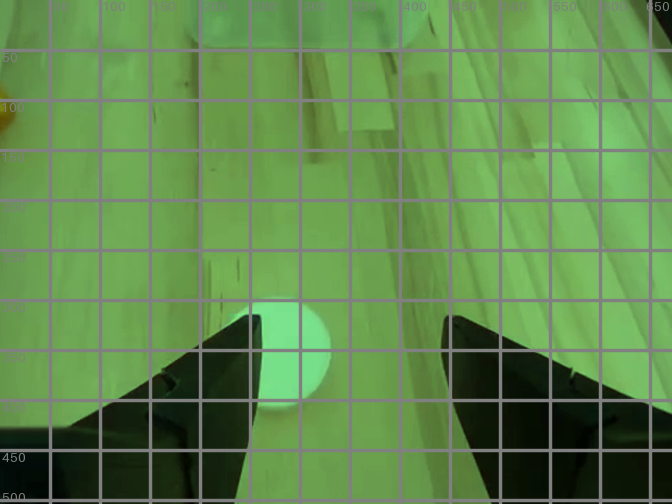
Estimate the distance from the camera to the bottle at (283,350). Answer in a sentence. I'd estimate 18.3 centimetres.
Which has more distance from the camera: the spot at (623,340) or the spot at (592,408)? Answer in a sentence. The more distant is the spot at (623,340).
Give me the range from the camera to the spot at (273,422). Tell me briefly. Approximately 23.1 centimetres.
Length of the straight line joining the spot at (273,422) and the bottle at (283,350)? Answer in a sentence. It comes to 6.9 centimetres.
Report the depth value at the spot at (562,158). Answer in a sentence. Its depth is about 32.8 centimetres.
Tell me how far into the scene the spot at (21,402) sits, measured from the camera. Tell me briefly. Around 22.1 centimetres.
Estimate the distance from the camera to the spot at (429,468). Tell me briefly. Around 23.1 centimetres.
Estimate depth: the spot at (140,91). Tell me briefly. Close to 31.2 centimetres.
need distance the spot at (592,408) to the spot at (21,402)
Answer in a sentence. They're about 25.5 centimetres apart.
